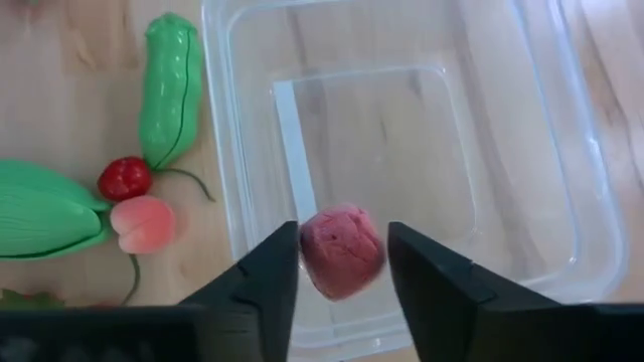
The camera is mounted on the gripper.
If a cover slid in from the right edge of the image, would the pink fruit located at (x=142, y=216) be hidden before or after the tupperware? After
If someone named the wrong side of the tupperware for the pink fruit located at (x=142, y=216) from the camera's view, which side would the error say: right or left? Right
Calling sorted(objects, key=lambda o: o.y) on pixel coordinates with y pointing down, which is last, the pink fruit located at (x=142, y=216) or the tupperware? The pink fruit
